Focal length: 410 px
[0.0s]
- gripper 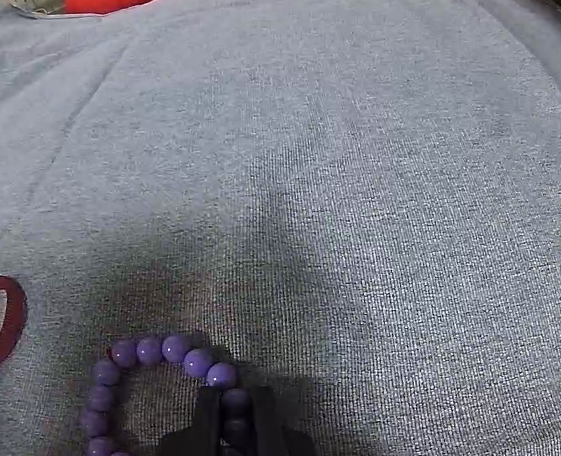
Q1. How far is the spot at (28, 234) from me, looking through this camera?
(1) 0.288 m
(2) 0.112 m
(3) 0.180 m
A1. 3

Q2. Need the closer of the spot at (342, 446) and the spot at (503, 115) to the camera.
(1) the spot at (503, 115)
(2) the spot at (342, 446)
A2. 2

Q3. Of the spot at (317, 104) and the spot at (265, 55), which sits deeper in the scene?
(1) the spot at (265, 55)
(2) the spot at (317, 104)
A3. 1

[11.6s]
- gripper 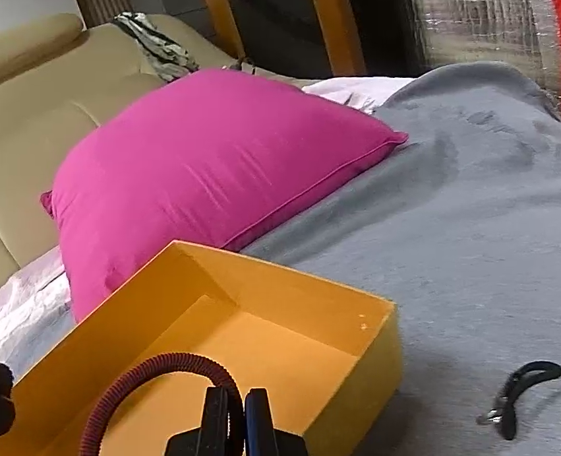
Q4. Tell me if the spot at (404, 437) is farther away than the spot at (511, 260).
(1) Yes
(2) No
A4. 2

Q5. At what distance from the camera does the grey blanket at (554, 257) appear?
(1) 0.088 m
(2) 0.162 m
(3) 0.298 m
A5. 3

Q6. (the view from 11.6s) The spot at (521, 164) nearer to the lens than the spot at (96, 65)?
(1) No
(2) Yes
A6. 2

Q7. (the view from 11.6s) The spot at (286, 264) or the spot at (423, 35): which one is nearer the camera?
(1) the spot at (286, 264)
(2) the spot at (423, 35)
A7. 1

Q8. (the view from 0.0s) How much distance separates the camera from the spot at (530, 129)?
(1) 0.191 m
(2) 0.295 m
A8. 1

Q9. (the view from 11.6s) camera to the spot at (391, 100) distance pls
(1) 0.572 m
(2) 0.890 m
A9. 1

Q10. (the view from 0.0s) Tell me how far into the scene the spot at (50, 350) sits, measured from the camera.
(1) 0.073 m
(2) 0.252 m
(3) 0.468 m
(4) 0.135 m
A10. 4

